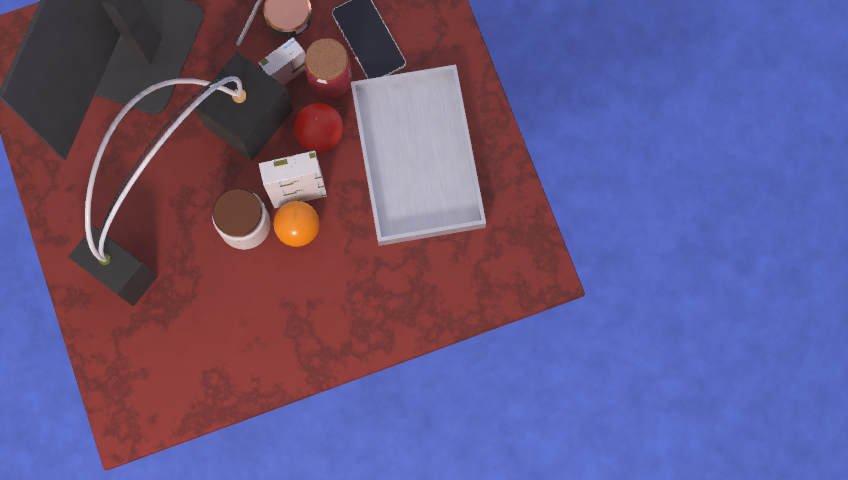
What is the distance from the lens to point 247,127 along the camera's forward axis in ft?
6.83

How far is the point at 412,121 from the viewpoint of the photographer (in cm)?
220.9

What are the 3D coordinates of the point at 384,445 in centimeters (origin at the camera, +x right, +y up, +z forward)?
(-8.7, -45.5, 276.7)

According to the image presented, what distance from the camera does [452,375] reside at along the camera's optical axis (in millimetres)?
2800

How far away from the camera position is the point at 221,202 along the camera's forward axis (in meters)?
2.08

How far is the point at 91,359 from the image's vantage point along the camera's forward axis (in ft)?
6.96

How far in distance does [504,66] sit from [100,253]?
1283 millimetres

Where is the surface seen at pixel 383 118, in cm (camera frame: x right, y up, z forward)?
(-7.2, 21.5, 221.0)

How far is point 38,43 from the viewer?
5.901ft

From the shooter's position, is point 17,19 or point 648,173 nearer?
point 17,19

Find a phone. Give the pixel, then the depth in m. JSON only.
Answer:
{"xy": [368, 38], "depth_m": 2.236}

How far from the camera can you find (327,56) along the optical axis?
2125 mm

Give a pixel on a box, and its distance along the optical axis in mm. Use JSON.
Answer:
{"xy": [284, 62], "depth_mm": 2147}

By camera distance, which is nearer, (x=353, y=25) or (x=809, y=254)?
(x=353, y=25)

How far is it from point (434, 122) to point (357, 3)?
262mm

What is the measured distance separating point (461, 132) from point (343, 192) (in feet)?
0.77

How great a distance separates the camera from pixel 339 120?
2153 millimetres

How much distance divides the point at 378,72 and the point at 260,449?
0.98m

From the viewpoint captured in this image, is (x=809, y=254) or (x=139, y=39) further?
(x=809, y=254)
